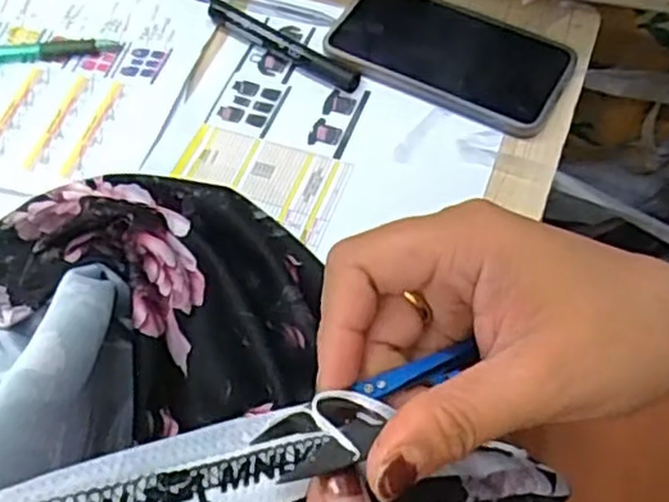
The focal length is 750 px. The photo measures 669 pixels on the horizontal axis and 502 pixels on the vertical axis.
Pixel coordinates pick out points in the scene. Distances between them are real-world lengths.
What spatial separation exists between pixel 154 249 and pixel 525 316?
25.4cm

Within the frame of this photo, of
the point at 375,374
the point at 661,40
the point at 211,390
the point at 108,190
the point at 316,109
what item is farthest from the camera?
the point at 661,40

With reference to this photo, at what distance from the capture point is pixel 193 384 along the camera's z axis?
0.405m

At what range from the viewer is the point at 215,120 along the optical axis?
0.522 metres

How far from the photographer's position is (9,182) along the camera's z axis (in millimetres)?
499

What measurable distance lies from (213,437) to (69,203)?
0.287 metres

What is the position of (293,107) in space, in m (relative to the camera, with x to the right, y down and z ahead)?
(-0.028, -0.100, 0.525)

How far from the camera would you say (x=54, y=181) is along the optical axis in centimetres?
49.4

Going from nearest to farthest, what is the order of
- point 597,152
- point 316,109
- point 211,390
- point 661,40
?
1. point 211,390
2. point 316,109
3. point 661,40
4. point 597,152

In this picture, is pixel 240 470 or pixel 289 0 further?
pixel 289 0

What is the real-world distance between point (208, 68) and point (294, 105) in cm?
7.1

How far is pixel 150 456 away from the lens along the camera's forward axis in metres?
0.183

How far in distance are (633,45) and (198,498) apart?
758 millimetres

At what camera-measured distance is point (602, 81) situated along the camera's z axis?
518 millimetres

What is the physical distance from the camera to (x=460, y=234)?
8.31 inches

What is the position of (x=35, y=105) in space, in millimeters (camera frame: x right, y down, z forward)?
(-209, -101, 532)

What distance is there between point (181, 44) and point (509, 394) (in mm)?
439

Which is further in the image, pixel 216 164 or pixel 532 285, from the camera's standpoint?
pixel 216 164

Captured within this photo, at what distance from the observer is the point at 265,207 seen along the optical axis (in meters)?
0.481

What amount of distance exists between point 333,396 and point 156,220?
0.241 m

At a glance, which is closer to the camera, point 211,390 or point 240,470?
point 240,470

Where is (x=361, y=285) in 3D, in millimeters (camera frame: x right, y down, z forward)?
(8, 10, 210)

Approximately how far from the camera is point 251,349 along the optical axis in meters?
0.399
